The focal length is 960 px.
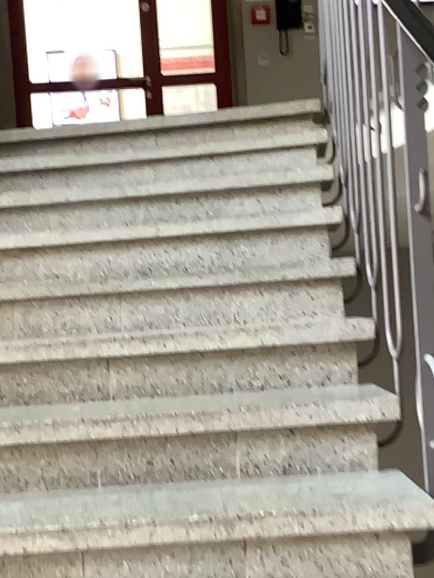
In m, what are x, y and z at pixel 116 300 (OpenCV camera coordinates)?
(-0.28, 0.03, 2.67)

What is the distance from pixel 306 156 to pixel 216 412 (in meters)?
1.50

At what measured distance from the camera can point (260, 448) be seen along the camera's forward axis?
2092 millimetres

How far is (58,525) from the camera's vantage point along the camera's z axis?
1778mm

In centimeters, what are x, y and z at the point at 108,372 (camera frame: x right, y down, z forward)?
(-27, 21, 238)

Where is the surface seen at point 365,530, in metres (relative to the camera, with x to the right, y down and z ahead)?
(0.27, 0.44, 1.73)

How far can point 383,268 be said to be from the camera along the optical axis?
218 cm

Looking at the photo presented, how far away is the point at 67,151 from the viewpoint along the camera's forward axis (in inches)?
145

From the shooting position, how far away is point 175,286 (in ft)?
8.85

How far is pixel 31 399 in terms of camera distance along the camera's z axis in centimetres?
226

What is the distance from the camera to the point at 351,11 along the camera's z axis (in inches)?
109

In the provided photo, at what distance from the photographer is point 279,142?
11.6 ft

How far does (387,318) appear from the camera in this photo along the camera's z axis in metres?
2.16
